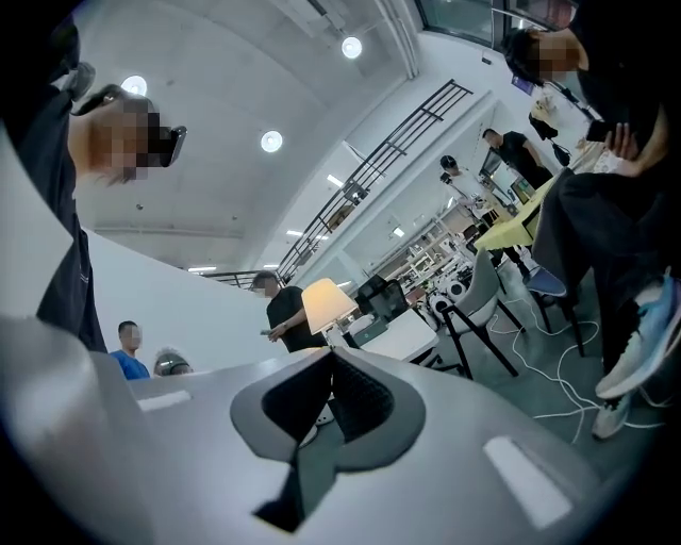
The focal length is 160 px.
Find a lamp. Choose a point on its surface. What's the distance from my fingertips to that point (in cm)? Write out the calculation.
Where the fingertips would meet: pixel (326, 345), depth ≈ 10.7 cm
Lamp: pixel (327, 303), depth ≈ 57.6 cm
Ahead = object depth - fingertip depth = 57.6 - 10.7 = 46.9 cm
Right of the fingertips ≈ -2.6 cm
Down from the fingertips ≈ 7.3 cm
Distance = √(ahead² + right² + down²) = √(46.9² + (-2.6)² + 7.3²) = 47.5 cm
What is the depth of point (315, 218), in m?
4.37
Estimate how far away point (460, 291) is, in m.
2.20
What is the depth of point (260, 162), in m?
3.50
